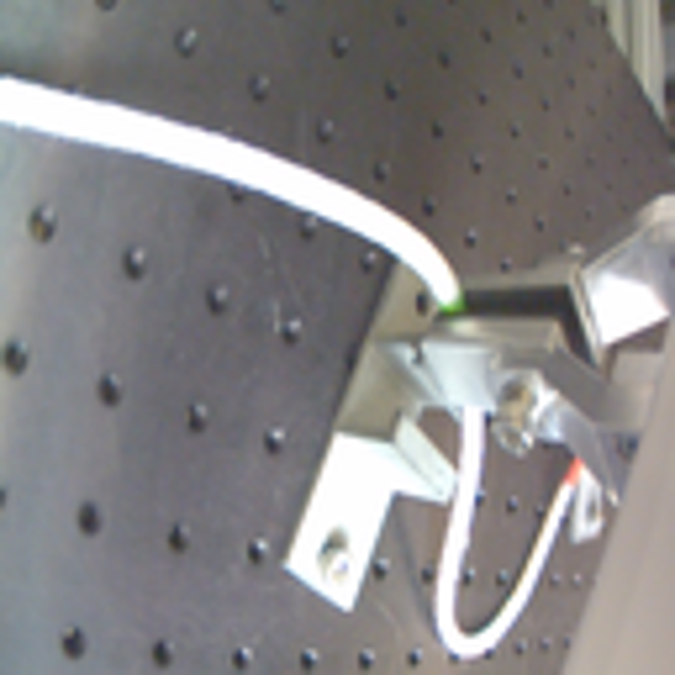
**Question:** Please tell me the depth of the surface at (x=129, y=329) as seen from the camera.
**Answer:** approx. 132 millimeters

**Question:** Taking depth into account, what's the distance between the surface at (x=245, y=287) and the surface at (x=92, y=572)?
**Answer:** approx. 69 millimeters

**Question:** Figure out whether the surface at (x=535, y=619) or the surface at (x=392, y=366) is nearer the camera.
**Answer:** the surface at (x=392, y=366)

**Question:** So how far away from us is the surface at (x=245, y=287) in this picture?
**Answer:** approx. 152 millimeters

**Question:** How far away does the surface at (x=92, y=572) sit from the point where this was shot?
**Answer:** approx. 124 millimeters

